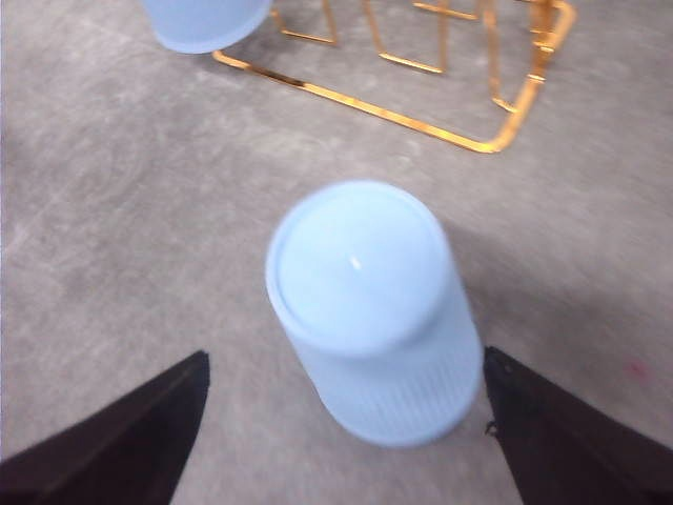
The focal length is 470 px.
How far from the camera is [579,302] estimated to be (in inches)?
8.94

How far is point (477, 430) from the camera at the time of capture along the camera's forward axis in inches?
8.36

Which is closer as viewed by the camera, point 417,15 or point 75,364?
point 75,364

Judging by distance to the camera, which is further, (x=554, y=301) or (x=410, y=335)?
(x=554, y=301)

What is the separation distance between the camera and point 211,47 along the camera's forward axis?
29.7 cm

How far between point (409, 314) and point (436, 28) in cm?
25.9

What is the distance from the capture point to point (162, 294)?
0.28 meters

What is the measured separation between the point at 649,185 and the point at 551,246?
0.199 feet

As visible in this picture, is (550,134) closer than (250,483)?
No

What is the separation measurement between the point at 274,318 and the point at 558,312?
0.467ft

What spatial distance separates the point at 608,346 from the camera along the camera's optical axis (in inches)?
8.52

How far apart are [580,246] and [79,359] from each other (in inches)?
10.84

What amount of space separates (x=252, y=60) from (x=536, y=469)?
0.33 metres

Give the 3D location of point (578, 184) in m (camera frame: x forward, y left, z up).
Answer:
(0.253, -0.124, 0.035)

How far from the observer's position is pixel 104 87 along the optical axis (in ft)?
1.20

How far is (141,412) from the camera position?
91 millimetres

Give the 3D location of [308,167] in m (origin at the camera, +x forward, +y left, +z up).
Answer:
(0.294, 0.023, 0.052)

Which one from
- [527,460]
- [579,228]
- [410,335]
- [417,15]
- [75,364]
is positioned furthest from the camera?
[417,15]

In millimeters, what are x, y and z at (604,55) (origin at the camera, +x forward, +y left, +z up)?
(286, -155, 117)

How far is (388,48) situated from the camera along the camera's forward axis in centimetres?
32.4

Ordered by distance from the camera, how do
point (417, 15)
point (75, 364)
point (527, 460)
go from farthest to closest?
point (417, 15) → point (75, 364) → point (527, 460)

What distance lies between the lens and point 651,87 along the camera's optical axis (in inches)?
10.63

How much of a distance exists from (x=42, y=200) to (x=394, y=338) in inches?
11.85
